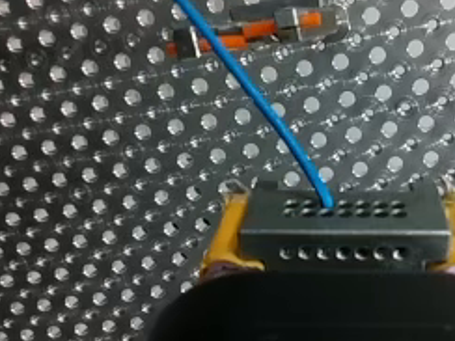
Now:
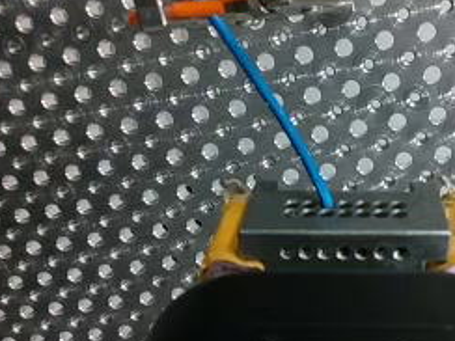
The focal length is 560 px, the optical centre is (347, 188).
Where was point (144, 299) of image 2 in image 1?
[155, 292]
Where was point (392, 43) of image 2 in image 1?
[384, 58]
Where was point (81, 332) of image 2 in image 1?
[95, 324]
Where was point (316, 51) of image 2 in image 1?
[315, 64]
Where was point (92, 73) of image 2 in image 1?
[108, 84]
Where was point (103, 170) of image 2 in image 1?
[118, 173]
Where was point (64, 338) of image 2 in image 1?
[79, 329]
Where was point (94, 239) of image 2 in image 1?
[108, 237]
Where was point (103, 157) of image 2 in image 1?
[118, 161]
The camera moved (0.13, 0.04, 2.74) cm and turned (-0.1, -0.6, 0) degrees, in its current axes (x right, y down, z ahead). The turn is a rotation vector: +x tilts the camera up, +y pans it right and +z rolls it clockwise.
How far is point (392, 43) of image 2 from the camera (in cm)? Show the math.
Match in image 1: (384, 58)
Lens distortion: small
Without the rotation = (384, 58) rotated by (0.1, 0.6, 0) degrees = (390, 57)
Disparity in y = 57 - 43 = 14 px
Pixels from centre = 57 - 188 = -131 px
Depth = (focal length × move down - pixels from centre × move ahead) / disparity = (560 × 0.04 - (-131) × 2.74) / 14 = (22.4 - (-358.94)) / 14 = 381.34 / 14 = 27.2 cm
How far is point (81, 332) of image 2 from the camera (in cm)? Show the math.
Match in image 1: (95, 324)
Lens distortion: small
Without the rotation = (95, 324) rotated by (0.1, 0.6, 0) degrees = (102, 322)
Disparity in x = 102 - 81 = 21 px
Pixels from centre = 102 - 347 = -245 px
Depth = (focal length × move right - pixels from centre × move ahead) / disparity = (560 × 0.13 - (-245) × 2.74) / 21 = (72.8 - (-671.3)) / 21 = 744.1 / 21 = 35.4 cm
